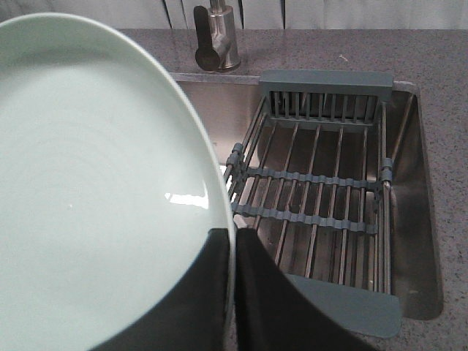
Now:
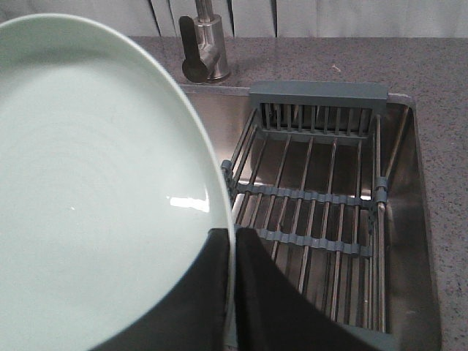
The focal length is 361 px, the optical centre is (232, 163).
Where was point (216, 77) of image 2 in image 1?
[226, 66]
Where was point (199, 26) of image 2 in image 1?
[212, 16]
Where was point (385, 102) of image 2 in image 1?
[390, 89]
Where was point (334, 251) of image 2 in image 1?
[341, 229]
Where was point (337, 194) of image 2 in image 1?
[343, 178]
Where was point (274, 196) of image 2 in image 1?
[283, 179]
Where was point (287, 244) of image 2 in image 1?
[295, 223]
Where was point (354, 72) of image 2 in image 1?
[360, 62]
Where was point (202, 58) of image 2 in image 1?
[215, 46]
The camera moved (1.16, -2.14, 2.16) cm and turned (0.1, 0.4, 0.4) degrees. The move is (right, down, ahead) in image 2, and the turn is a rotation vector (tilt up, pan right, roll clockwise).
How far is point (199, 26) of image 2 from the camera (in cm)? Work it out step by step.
Same point in image 1: (212, 16)
Lens distortion: small
Corrected for the turn = (212, 16) rotated by (-0.1, -0.4, -0.4) degrees = (208, 17)
Parallax in x = 208 - 199 = 9 px, too small to triangulate
Depth ≈ 52.2 cm
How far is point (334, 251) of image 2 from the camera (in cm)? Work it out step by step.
Same point in image 1: (341, 229)
Lens distortion: small
Corrected for the turn = (341, 229) rotated by (-0.1, -0.4, -0.4) degrees = (339, 229)
Parallax in y = 229 - 251 = -22 px
Pixels from centre = 229 - 163 = 66 px
Depth = (focal length * move down - pixels from centre * move ahead) / parallax = (361 * (-2.14) - 66 * 2.16) / (-22) = (-772.54 - 142.56) / (-22) = -915.1 / (-22) = 41.6 cm
